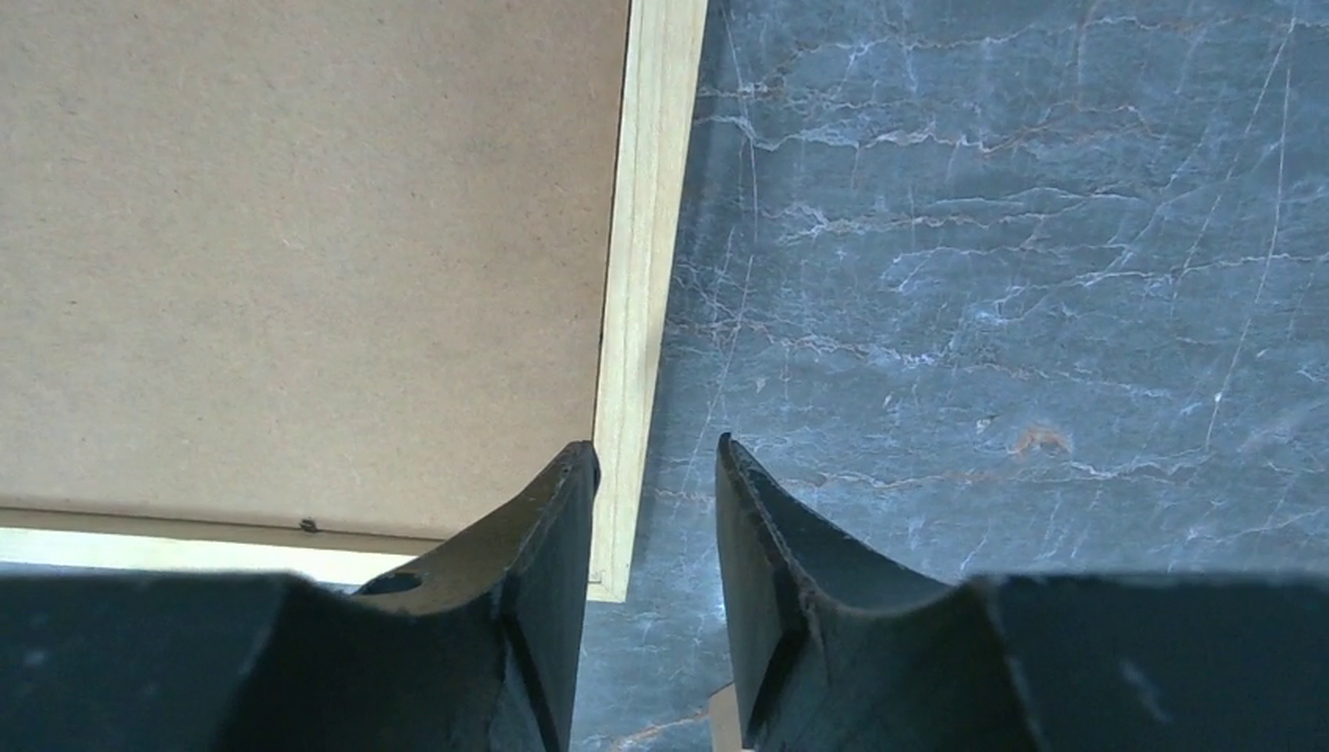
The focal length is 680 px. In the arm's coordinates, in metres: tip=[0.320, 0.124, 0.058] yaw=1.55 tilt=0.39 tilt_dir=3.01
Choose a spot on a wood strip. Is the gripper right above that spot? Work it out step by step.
Wood strip: at (657, 63)
Going straight down, the gripper lands at: (648, 372)
Gap right in the picture ≈ 0.002 m
Gap up in the picture ≈ 0.076 m
Picture right, in the arm's axes = (cos(yaw), sin(yaw)) = (cos(1.55), sin(1.55)) = (0.021, 1.000)
Picture up, in the arm's axes = (-sin(yaw), cos(yaw)) = (-1.000, 0.021)
Move = gap right × picture right + gap up × picture up = 0.002 × (0.021, 1.000) + 0.076 × (-1.000, 0.021) = (-0.076, 0.004) m
Goal = tip + move = (0.320, 0.124) + (-0.076, 0.004) = (0.244, 0.128) m
Distance to move = √((-0.076)² + 0.004²) = 0.076 m
Lined up (within 0.02 m)? 0.076 ≥ 0.02, so no
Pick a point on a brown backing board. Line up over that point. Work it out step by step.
Brown backing board: at (306, 188)
Going straight down, the gripper lands at: (648, 372)
Gap right in the picture ≈ -0.081 m
Gap up in the picture ≈ 0.049 m
Picture right, in the arm's axes = (cos(yaw), sin(yaw)) = (cos(1.55), sin(1.55)) = (0.021, 1.000)
Picture up, in the arm's axes = (-sin(yaw), cos(yaw)) = (-1.000, 0.021)
Move = gap right × picture right + gap up × picture up = -0.081 × (0.021, 1.000) + 0.049 × (-1.000, 0.021) = (-0.051, -0.080) m
Goal = tip + move = (0.320, 0.124) + (-0.051, -0.080) = (0.269, 0.044) m
Distance to move = √((-0.051)² + (-0.080)²) = 0.095 m
Lined up already (within 0.02 m)? 0.095 ≥ 0.02, so no
